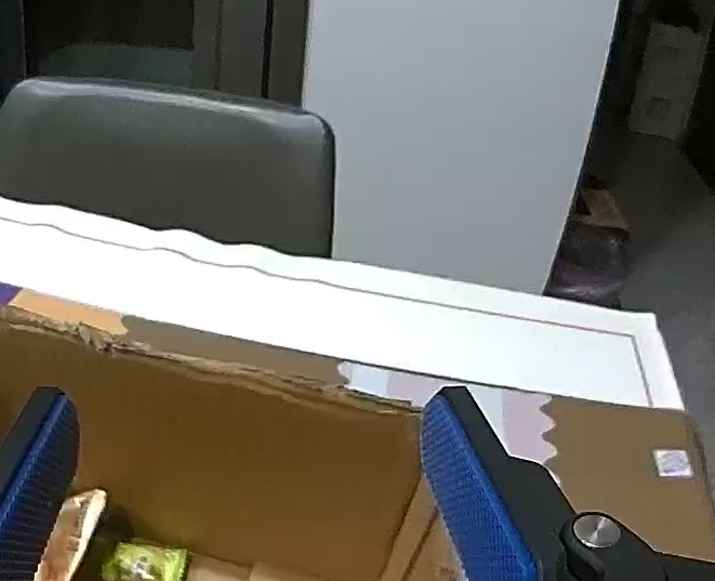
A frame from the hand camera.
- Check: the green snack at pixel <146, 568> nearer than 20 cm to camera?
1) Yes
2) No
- 2
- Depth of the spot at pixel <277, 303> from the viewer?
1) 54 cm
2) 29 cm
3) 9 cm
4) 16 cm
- 1
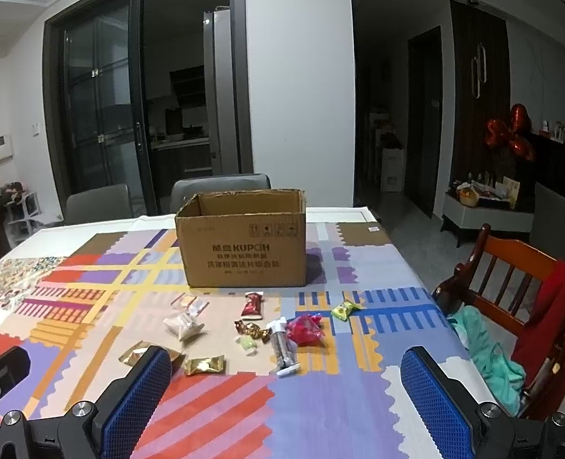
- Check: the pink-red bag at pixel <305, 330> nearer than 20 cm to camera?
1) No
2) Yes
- 1
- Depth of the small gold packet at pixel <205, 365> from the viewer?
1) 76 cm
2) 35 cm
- 2
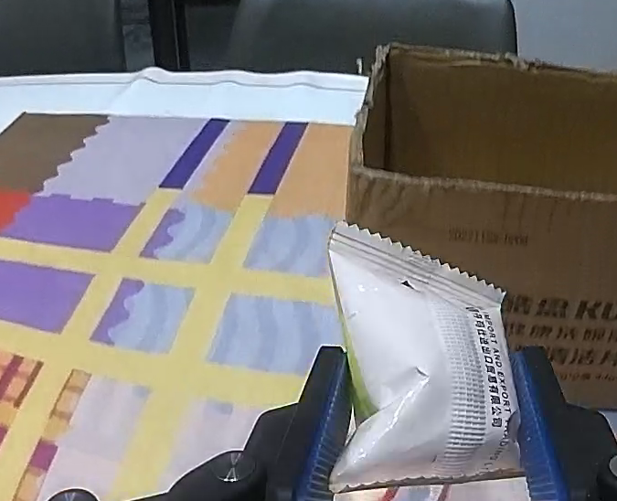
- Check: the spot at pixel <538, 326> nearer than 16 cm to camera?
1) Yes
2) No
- 2
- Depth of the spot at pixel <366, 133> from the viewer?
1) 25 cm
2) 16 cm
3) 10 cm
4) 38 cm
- 1
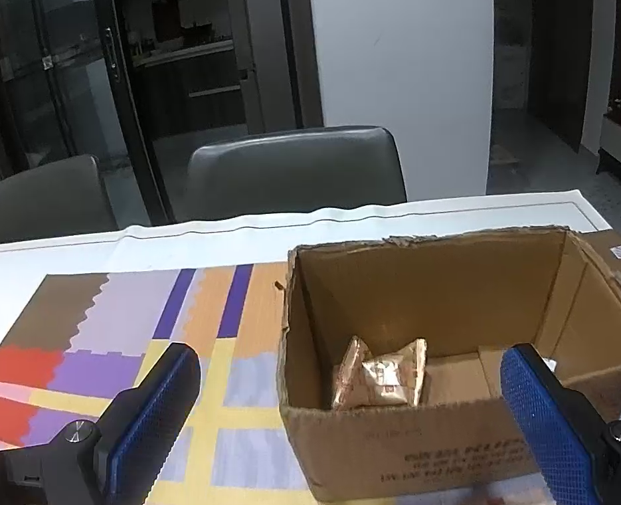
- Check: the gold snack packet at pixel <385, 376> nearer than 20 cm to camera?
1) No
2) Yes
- 1
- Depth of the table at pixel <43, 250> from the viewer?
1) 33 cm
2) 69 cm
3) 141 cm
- 2
